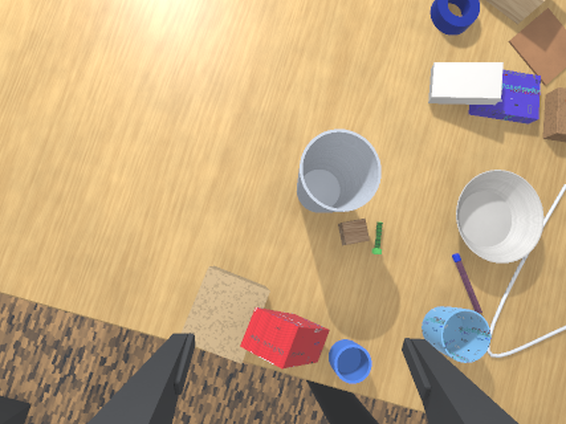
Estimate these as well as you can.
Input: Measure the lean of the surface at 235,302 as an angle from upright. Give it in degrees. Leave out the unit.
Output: 90
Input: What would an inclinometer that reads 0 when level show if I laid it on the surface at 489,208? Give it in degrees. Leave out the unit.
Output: 0
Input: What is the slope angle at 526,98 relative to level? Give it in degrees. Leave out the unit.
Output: 0
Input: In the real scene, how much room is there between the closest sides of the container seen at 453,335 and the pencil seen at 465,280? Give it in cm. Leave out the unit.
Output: 2
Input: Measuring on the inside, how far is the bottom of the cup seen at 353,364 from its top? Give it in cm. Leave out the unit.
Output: 3
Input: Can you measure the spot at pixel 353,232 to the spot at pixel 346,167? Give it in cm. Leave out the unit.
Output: 8
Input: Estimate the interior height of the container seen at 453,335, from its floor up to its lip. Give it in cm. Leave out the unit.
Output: 5
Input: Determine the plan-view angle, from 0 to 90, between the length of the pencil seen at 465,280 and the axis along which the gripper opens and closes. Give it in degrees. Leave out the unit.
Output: 67
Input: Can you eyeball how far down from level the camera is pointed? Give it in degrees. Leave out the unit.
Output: 80
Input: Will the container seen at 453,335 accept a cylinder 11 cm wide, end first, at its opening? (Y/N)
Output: N
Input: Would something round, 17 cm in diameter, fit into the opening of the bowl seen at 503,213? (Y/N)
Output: N
